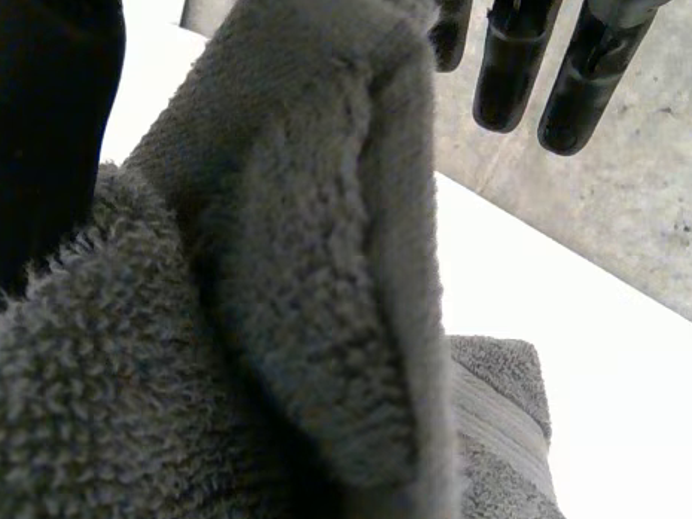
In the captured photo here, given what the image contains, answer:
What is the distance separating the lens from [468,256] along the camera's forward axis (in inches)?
20.59

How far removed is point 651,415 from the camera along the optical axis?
42.2 cm

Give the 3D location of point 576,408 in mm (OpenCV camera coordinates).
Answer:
(156, 101, 399)

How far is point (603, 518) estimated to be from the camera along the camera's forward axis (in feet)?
1.08

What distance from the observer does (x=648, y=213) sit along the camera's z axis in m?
0.61

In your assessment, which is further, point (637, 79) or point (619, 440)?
point (637, 79)

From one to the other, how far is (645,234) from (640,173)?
63mm

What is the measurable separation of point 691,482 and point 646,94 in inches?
15.08

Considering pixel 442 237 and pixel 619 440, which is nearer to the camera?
pixel 619 440

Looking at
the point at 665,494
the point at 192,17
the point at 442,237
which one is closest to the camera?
the point at 665,494

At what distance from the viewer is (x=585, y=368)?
439 mm

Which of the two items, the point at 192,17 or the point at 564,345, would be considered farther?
the point at 192,17

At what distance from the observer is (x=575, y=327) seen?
48.6cm

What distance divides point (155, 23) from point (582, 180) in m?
0.66

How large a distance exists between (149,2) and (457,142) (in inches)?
20.57

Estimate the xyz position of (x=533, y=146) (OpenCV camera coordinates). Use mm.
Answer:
(209, -126, 664)

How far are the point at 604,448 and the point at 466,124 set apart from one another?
433 millimetres

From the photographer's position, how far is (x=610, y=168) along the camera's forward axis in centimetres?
62.2

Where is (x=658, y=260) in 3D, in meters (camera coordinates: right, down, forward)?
(0.321, 0.002, 0.610)

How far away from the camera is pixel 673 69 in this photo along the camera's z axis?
22.62 inches

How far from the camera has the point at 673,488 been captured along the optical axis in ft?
1.20

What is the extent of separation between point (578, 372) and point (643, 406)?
0.172 feet

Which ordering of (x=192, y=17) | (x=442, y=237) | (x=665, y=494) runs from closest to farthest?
1. (x=665, y=494)
2. (x=442, y=237)
3. (x=192, y=17)
